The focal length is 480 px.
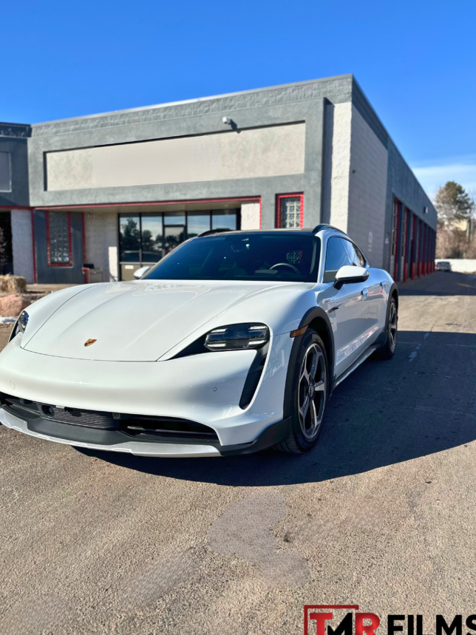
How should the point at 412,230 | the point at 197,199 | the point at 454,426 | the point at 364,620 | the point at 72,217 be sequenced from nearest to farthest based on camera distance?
the point at 364,620 → the point at 454,426 → the point at 197,199 → the point at 72,217 → the point at 412,230

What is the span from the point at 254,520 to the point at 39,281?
18.7 meters

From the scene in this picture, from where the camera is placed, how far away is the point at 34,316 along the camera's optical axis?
10.7 feet

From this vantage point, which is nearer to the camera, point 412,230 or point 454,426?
point 454,426

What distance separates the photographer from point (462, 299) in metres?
15.8

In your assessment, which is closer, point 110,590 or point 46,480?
point 110,590

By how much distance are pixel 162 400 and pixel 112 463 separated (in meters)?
0.92

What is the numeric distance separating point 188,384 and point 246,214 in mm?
13559

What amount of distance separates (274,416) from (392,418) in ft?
5.52

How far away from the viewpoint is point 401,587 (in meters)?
1.96

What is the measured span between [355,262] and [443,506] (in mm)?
3014

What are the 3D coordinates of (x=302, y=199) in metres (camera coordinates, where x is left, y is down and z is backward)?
(-1.94, -3.56, -14.38)

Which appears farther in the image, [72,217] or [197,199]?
[72,217]

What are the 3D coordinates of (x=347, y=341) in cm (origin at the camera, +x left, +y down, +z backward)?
(-94, 21, -415)

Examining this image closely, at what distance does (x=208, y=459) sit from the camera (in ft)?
10.4

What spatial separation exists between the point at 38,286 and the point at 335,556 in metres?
17.7

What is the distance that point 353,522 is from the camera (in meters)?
2.44

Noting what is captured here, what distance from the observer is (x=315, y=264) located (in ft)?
12.5

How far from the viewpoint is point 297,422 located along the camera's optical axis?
9.54 feet

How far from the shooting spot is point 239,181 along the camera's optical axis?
14.9 metres

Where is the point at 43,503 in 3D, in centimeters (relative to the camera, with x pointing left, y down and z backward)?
(105, 101, -260)

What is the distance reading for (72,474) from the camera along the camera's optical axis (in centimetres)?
293

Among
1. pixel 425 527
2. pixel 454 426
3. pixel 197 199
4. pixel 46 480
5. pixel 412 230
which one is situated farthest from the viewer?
pixel 412 230
